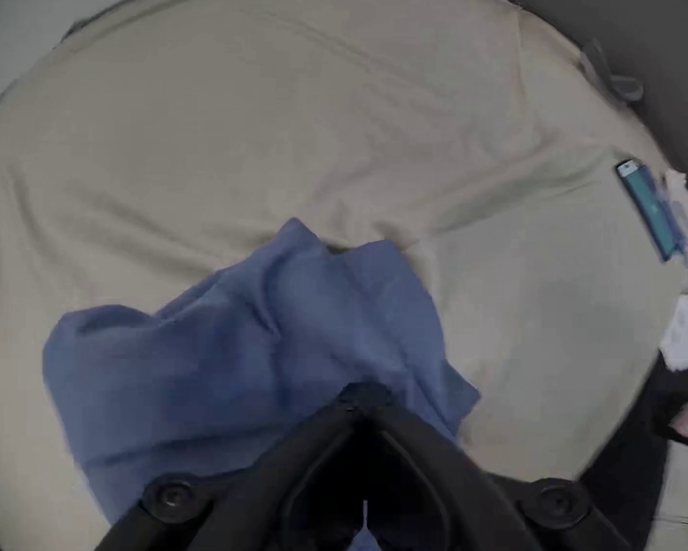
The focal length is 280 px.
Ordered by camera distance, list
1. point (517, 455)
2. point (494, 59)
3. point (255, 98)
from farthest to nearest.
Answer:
point (494, 59), point (255, 98), point (517, 455)

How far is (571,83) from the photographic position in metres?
0.296

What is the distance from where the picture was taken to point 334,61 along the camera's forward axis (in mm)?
244

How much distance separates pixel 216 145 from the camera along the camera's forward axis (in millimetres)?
200

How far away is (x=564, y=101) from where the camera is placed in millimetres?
269

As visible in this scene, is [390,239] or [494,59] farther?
[494,59]

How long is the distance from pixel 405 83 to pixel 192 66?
0.255m

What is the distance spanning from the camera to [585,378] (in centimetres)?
15.6

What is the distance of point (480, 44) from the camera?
0.958 feet

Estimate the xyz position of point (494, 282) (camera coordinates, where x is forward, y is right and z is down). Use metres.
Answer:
(0.174, 0.104, 0.005)

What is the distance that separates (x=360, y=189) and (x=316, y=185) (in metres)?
0.031

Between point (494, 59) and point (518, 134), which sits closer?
point (518, 134)

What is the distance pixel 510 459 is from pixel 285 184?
25.4 cm

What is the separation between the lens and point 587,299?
6.89 inches

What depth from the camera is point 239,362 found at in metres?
0.120

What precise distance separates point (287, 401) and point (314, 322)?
1.50 inches

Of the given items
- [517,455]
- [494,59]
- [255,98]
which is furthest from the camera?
[494,59]

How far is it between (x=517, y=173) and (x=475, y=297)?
132mm

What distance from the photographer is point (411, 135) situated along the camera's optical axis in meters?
0.212

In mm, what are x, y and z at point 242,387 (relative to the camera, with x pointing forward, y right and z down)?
(117, -48, 52)

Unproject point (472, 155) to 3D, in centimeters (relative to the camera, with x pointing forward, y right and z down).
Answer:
(20.9, 11.0, -10.5)

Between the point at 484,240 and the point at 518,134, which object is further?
the point at 518,134

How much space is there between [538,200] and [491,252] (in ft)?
0.279
